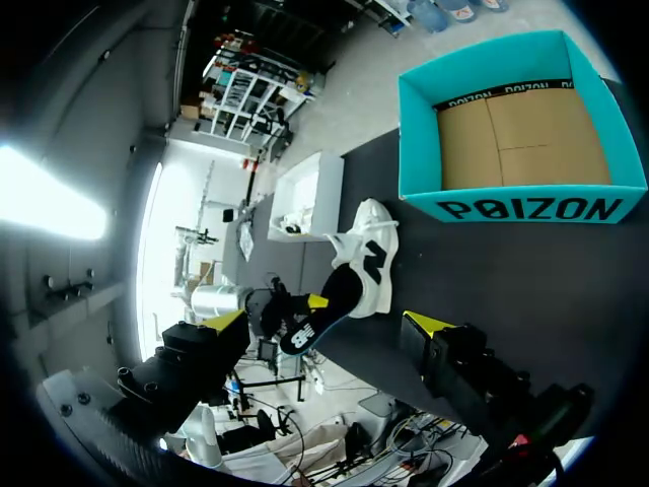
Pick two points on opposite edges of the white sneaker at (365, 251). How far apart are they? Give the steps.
Actual size ≈ 25.6 cm
Edges: (358, 207), (376, 312)
Size in the image = sqrt((376 - 358)^2 + (312 - 207)^2) = 107 px
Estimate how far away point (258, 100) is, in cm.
355.2
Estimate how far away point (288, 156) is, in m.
3.474
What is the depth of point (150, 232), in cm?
356.5
